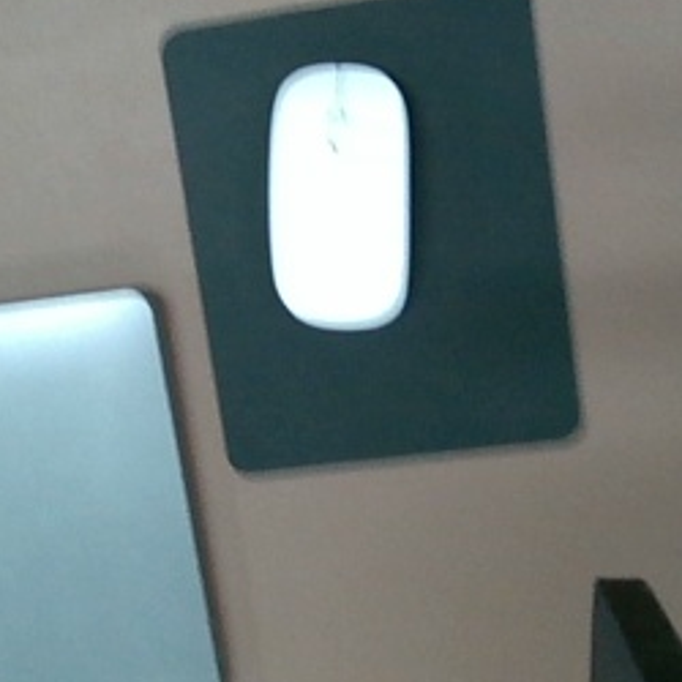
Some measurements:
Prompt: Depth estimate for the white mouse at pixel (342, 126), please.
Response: Approximately 44.5 cm

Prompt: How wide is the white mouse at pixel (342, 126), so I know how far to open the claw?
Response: Approximately 5.9 cm

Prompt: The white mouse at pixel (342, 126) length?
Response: Approximately 11.4 cm

